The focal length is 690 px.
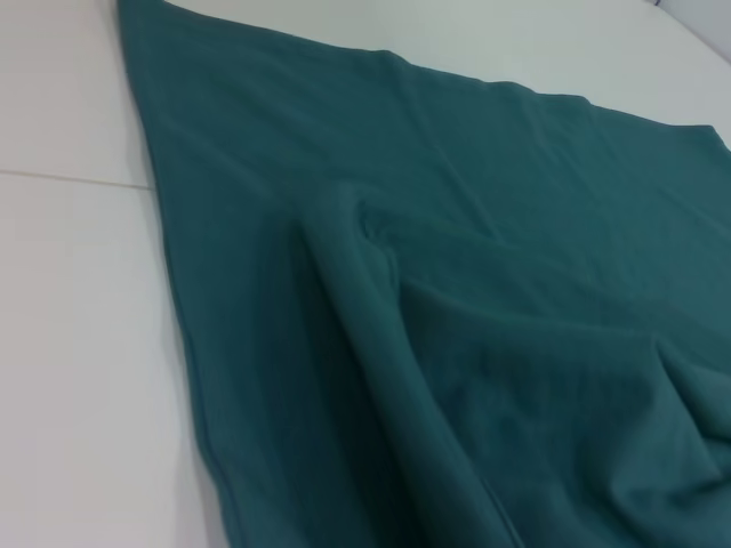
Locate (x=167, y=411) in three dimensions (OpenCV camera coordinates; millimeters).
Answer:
(-61, 43, 224)

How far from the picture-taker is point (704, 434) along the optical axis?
0.32 m

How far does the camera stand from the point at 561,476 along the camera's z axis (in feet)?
0.87

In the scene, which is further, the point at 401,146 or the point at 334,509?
the point at 401,146

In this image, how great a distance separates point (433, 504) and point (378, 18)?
0.42 meters

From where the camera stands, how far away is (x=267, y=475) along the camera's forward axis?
0.22 meters

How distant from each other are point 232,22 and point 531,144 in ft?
0.70

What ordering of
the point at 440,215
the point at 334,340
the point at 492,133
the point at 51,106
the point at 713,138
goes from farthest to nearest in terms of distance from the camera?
the point at 713,138, the point at 492,133, the point at 440,215, the point at 51,106, the point at 334,340

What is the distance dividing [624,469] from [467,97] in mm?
303

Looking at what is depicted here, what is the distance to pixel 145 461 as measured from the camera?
20.9 cm

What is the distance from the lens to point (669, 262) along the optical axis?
1.412 ft

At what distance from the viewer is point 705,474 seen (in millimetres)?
297

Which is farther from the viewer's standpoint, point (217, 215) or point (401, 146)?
point (401, 146)

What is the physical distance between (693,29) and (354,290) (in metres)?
0.91

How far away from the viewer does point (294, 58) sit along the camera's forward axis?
43.6cm

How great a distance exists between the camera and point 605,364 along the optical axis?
0.32 m

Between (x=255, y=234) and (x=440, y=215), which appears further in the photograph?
(x=440, y=215)

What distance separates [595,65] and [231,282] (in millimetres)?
534

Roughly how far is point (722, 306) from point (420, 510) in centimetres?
27.3

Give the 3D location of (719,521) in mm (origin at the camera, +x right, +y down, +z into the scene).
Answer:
(144, 97, 279)

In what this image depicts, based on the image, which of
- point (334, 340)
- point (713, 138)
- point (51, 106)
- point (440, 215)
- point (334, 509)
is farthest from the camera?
point (713, 138)

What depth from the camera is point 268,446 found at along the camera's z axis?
0.744 feet

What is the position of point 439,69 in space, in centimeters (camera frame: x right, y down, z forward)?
(6.0, -15.6, 52.0)
